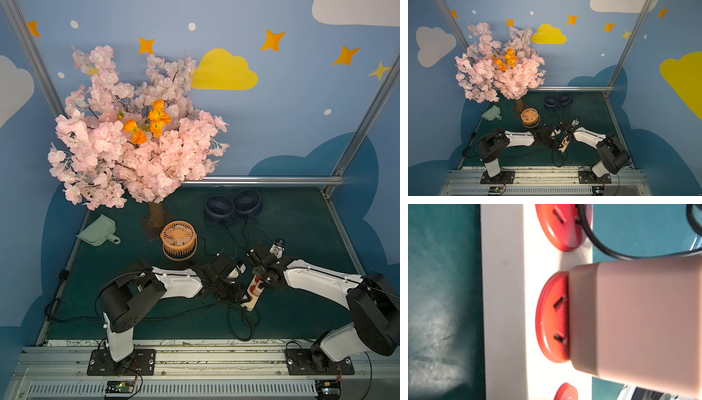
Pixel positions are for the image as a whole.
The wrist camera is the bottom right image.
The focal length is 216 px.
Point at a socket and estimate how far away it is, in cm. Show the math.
Location: (553, 316)
Endpoints: (552, 276), (552, 362)
Apparent span = 362 - 276 = 86 px
Actual span ≈ 3.2 cm
Distance = focal length × actual span / apparent span = 216 × 3.2 / 86 = 8.0 cm
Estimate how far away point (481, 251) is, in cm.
9.7
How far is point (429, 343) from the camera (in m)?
0.09
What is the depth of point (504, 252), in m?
0.08
